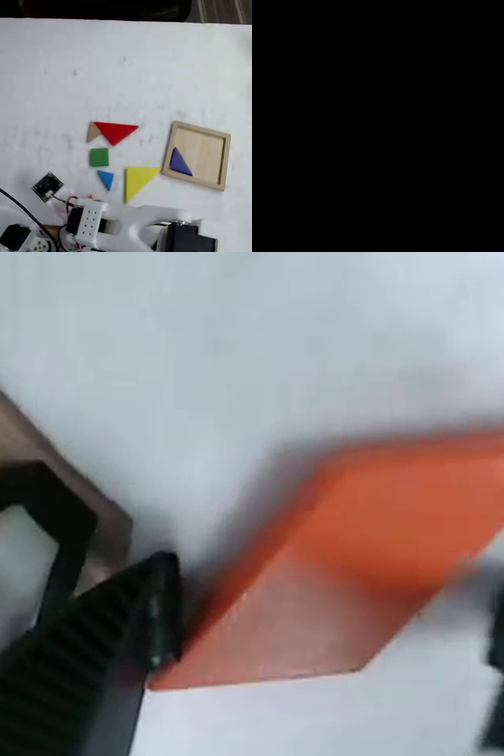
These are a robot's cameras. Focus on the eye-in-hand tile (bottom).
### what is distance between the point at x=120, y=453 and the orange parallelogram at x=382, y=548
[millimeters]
Best guess: 42 millimeters.

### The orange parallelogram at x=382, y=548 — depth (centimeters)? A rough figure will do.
11 centimeters.

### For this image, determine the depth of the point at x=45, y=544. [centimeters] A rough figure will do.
Approximately 11 centimeters.

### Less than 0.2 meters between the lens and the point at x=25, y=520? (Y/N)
Y

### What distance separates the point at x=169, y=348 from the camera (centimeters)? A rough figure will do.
The camera is 10 centimeters from the point at x=169, y=348.

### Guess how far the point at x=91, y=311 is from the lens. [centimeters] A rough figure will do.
I'd estimate 10 centimeters.

